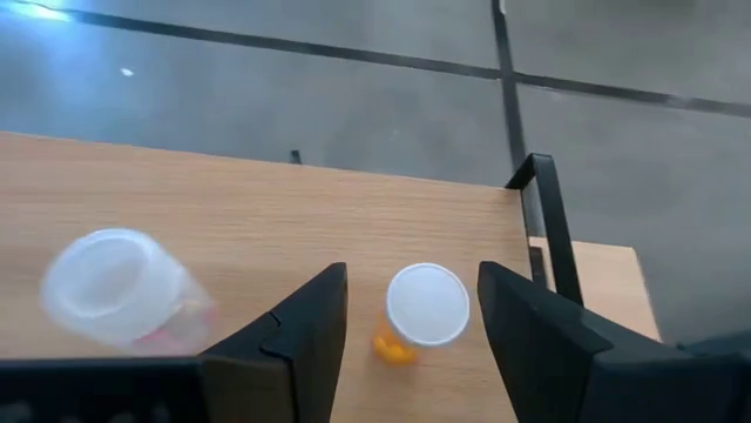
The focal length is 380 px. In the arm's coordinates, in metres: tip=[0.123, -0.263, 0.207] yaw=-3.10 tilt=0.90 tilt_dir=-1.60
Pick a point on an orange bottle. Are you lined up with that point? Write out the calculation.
Orange bottle: pixel (427, 308)
Going straight down, the gripper lands at: (414, 289)
Offset right in the picture ≈ 0.004 m
Offset up in the picture ≈ -0.006 m
Picture right, in the arm's axes = (cos(yaw), sin(yaw)) = (cos(-3.10), sin(-3.10)) = (-0.999, -0.042)
Picture up, in the arm's axes = (-sin(yaw), cos(yaw)) = (0.042, -0.999)
Move = offset right × picture right + offset up × picture up = 0.004 × (-0.999, -0.042) + (-0.006) × (0.042, -0.999) = (-0.004, 0.006) m
New position = tip + move = (0.123, -0.263) + (-0.004, 0.006) = (0.119, -0.257) m
Length of the move = √((-0.004)² + 0.006²) = 0.007 m
Lined up (within 0.02 m)? 0.007 < 0.02, so yes
